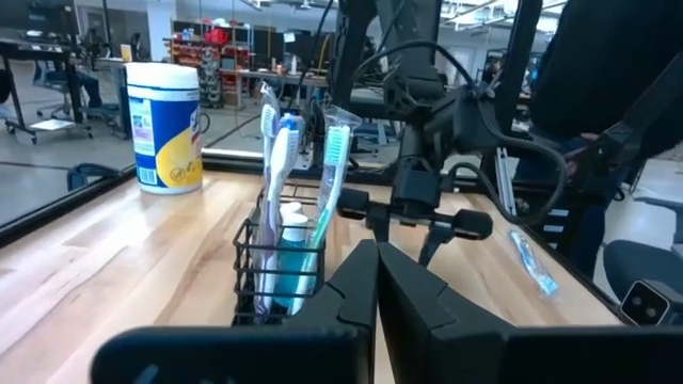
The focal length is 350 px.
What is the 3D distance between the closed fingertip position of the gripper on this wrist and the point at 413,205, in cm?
30.1

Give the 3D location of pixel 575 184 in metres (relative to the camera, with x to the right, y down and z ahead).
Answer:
(0.499, -0.025, 0.737)

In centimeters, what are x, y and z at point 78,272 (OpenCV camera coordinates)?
(-29.6, 8.6, 38.1)

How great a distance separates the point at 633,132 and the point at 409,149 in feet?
1.857

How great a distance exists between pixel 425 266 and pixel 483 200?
1.319 feet

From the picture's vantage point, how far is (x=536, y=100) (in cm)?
95.7

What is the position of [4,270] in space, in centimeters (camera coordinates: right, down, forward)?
(-37.5, 8.3, 37.8)

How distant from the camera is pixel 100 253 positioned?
0.416 meters

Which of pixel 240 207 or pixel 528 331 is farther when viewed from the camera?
pixel 240 207

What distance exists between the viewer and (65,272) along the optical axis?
0.379 metres

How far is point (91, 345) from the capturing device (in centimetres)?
29.6

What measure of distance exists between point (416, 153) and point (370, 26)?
304 mm

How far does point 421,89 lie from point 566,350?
17.68 inches

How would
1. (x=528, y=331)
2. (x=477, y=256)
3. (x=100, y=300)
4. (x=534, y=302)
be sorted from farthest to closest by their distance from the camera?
(x=477, y=256), (x=534, y=302), (x=100, y=300), (x=528, y=331)

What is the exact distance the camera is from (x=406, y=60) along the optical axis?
0.463 meters

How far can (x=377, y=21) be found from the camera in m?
0.596

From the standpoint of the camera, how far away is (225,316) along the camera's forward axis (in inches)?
13.63

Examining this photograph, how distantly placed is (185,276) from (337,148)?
25.7 centimetres

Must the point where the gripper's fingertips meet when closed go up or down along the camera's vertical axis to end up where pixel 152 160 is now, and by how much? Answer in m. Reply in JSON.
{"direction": "up", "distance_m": 0.078}

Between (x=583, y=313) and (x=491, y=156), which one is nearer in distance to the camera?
(x=583, y=313)

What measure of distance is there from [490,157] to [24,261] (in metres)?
0.765

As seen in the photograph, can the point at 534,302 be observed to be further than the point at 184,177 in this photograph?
No

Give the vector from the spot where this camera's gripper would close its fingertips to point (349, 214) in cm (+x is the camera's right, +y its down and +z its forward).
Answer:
(-0.3, 0.5, 33.0)

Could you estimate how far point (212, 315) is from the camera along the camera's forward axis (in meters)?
0.344

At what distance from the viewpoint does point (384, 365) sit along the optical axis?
0.317m

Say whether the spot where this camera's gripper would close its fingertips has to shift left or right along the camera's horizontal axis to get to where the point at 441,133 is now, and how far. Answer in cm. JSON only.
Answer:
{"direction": "right", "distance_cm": 10.3}

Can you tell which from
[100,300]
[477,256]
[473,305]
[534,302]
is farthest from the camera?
[477,256]
